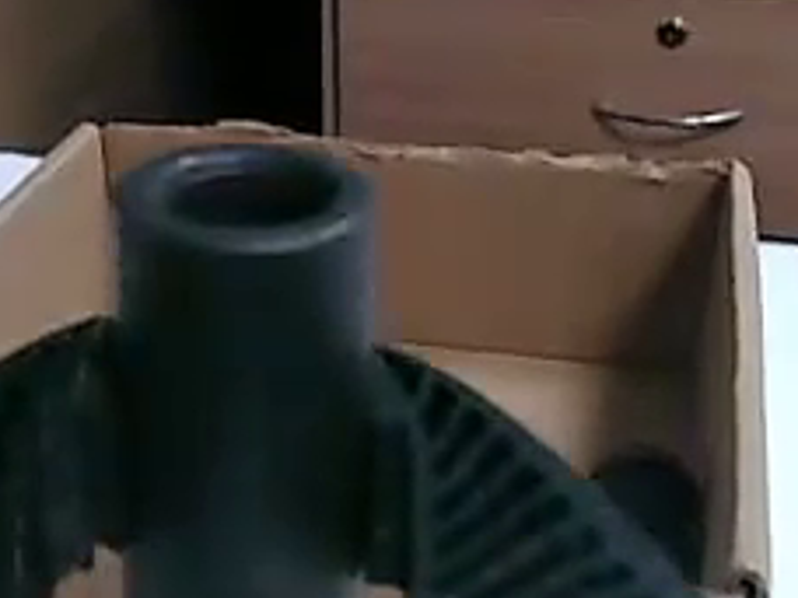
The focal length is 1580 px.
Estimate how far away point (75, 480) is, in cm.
11.5
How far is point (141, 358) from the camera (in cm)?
11.7
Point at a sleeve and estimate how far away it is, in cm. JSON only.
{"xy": [243, 389], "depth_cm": 11.3}
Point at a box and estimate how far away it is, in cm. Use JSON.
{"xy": [579, 271], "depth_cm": 33.1}
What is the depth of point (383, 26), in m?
0.988
